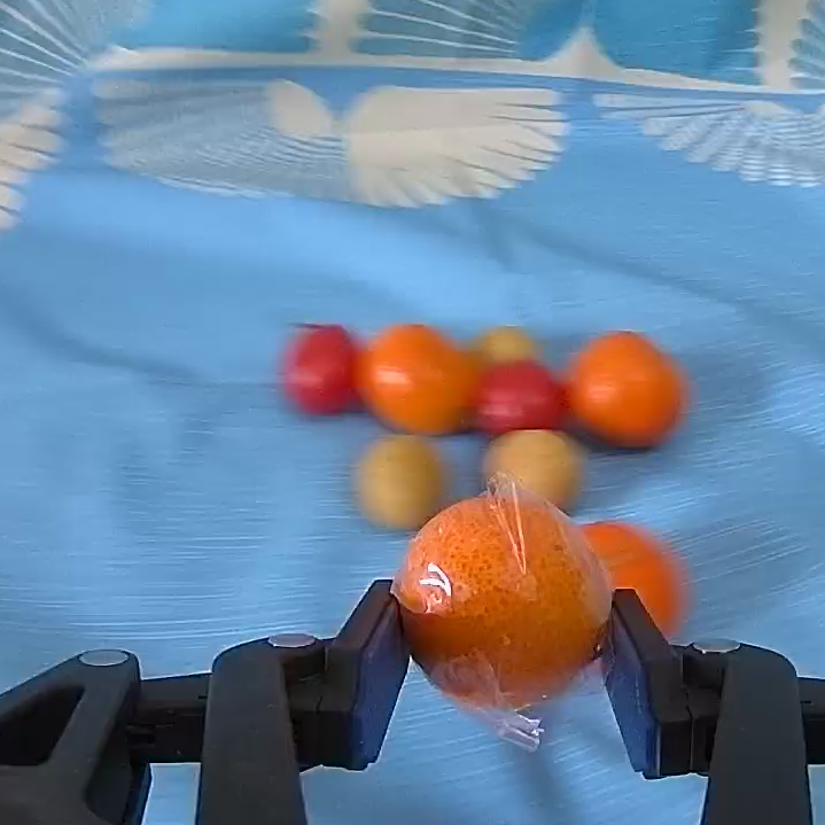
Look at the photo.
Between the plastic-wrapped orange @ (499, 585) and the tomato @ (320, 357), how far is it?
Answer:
17.3 centimeters
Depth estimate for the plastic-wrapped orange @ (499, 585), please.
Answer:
12.3 centimeters
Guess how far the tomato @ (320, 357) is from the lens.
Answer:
28.0 centimeters
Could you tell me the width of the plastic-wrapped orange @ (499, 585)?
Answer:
3.3 centimeters
